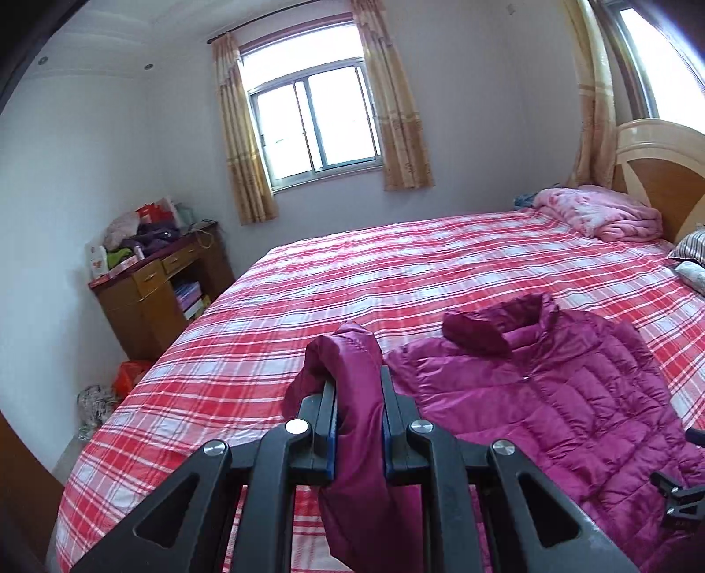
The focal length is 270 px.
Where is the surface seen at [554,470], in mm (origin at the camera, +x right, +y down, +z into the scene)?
(201, 168, 179)

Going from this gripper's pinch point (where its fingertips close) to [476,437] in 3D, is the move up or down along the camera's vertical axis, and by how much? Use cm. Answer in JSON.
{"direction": "down", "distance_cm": 10.7}

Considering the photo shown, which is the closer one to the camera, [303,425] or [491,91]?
[303,425]

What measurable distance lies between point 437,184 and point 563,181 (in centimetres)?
97.7

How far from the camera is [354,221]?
206.3 cm

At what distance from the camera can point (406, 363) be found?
36.6 cm

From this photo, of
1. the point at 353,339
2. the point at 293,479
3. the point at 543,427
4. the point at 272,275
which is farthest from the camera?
the point at 272,275

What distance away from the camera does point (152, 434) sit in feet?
1.081

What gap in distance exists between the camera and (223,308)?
767 mm

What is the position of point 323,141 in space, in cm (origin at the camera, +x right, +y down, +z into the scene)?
(-26.2, -130.0, 188.4)

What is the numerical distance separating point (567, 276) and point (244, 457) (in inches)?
29.00

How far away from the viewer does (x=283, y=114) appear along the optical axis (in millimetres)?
1782

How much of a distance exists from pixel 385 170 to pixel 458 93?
2.955ft

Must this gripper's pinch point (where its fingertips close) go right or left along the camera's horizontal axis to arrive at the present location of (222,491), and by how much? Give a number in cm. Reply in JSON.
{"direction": "left", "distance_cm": 3.3}

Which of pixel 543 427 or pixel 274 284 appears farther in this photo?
pixel 274 284

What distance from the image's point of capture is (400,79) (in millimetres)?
1447

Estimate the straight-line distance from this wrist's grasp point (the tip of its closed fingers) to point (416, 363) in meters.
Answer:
0.253

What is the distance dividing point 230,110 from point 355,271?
194.4cm

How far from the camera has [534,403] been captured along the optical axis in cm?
26.8

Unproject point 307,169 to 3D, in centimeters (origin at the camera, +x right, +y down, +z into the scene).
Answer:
(-39.5, -109.4, 199.6)

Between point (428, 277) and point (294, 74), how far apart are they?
212.9cm

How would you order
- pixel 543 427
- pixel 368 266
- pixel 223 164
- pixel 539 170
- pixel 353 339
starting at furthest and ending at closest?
pixel 223 164 > pixel 539 170 > pixel 368 266 > pixel 543 427 > pixel 353 339

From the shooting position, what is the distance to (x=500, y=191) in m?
1.801

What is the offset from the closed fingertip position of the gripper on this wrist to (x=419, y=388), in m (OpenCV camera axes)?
(0.081, 0.071, 0.196)

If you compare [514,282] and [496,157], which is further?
[496,157]

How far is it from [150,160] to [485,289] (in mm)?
2843

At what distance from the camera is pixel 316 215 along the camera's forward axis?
206.5 cm
